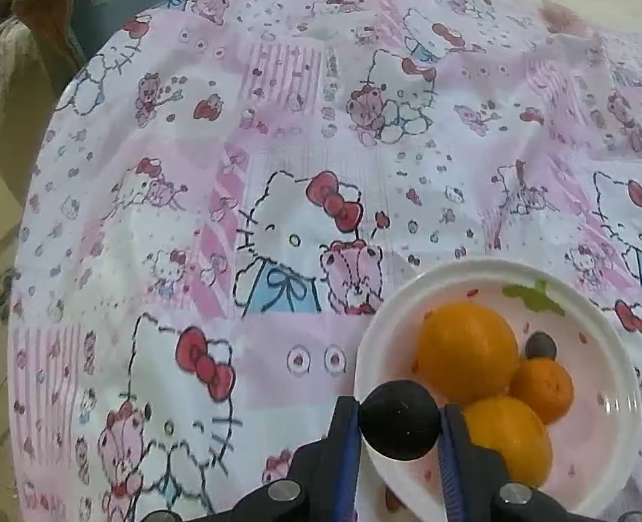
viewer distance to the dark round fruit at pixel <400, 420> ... 10.3 cm
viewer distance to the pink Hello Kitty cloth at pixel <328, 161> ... 34.7 cm
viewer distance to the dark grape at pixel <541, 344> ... 24.8 cm
